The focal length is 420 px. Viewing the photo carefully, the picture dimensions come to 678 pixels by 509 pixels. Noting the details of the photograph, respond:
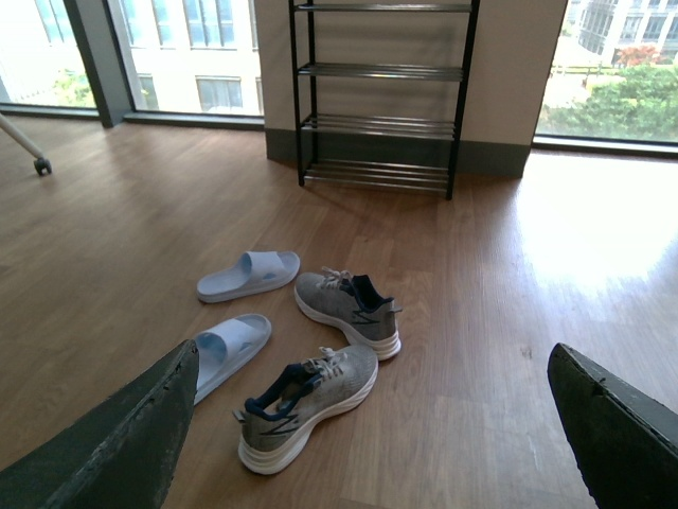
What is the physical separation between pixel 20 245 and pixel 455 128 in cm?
131.8

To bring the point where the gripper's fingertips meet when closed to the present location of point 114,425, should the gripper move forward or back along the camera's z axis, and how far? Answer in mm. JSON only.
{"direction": "back", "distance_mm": 31}

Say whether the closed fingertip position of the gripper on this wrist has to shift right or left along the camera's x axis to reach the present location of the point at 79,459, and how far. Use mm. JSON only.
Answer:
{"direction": "left", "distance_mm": 47}

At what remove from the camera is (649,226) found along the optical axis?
3.982ft

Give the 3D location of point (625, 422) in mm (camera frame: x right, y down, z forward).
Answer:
(52, 29, 75)

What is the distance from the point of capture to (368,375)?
687 mm

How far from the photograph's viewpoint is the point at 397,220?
125.4 centimetres

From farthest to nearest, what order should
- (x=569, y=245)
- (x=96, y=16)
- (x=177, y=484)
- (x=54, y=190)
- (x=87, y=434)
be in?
(x=96, y=16) → (x=54, y=190) → (x=569, y=245) → (x=177, y=484) → (x=87, y=434)

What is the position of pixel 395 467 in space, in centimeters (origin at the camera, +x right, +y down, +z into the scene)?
(8.1, 29.9, 60.4)

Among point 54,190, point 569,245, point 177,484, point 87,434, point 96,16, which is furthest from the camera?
point 96,16

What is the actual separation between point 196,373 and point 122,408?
0.086 feet

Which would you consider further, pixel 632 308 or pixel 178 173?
pixel 178 173

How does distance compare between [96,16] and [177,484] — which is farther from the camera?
[96,16]

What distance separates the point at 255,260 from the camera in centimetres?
94.5

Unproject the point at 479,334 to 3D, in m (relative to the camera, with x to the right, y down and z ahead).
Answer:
(0.274, 0.147, 0.824)

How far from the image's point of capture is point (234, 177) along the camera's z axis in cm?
152.7

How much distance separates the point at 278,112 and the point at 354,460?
4.254ft

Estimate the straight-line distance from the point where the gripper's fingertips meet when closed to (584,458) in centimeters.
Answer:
5.0

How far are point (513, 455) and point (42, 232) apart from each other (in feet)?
4.198

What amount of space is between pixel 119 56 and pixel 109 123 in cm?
31.4

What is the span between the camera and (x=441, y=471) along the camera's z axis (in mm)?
597

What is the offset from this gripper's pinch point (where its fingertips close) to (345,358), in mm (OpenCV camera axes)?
(3, 139, 583)

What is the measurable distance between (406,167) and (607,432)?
1530 mm

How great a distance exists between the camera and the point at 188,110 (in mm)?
2095

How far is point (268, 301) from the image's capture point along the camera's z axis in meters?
0.912

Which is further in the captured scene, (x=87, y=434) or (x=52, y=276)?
(x=52, y=276)

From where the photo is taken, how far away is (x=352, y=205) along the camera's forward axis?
1339mm
